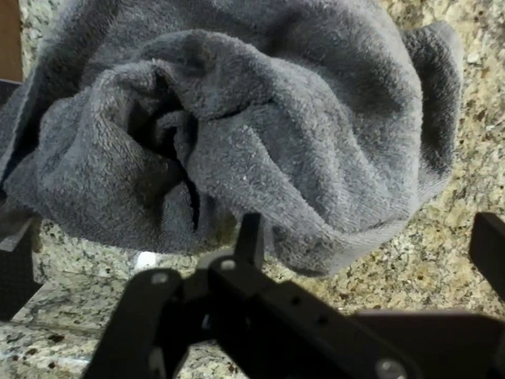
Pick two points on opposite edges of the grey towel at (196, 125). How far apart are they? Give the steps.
Real size ≈ 37.0 cm
Endpoints: (1, 109), (453, 146)
Size in the image = √((453 − 1)² + (146 − 109)²) = 454 px
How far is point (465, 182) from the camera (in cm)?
37.8
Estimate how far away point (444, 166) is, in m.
0.323
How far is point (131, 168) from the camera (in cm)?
25.2
